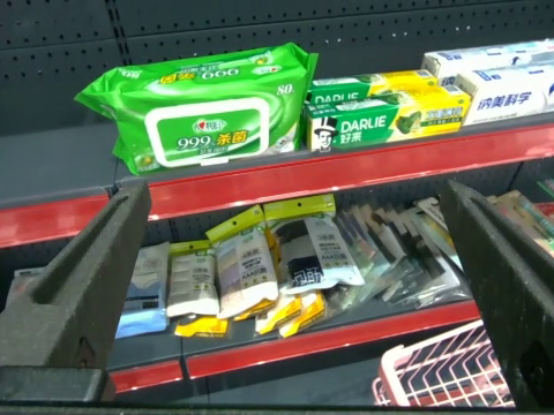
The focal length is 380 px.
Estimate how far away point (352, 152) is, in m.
0.43
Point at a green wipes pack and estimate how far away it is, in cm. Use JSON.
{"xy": [204, 110], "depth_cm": 35.3}
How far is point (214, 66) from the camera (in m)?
0.37
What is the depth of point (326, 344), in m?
0.89
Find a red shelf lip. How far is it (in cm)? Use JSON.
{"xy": [294, 179], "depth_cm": 44.1}
